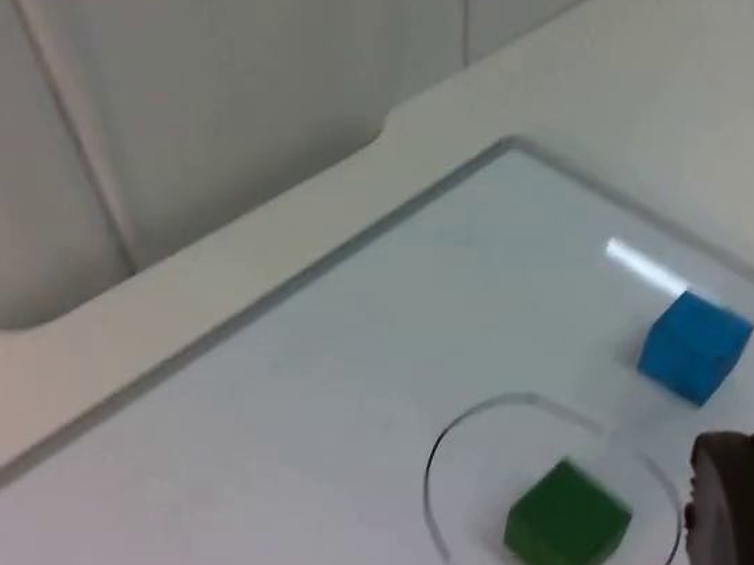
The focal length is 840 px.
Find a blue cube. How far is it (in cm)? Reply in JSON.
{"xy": [694, 343], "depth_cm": 53.2}
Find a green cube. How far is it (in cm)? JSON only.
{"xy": [568, 522], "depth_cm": 45.1}
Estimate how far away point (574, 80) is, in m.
0.838
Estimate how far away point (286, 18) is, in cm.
65.4
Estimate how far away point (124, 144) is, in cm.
61.7
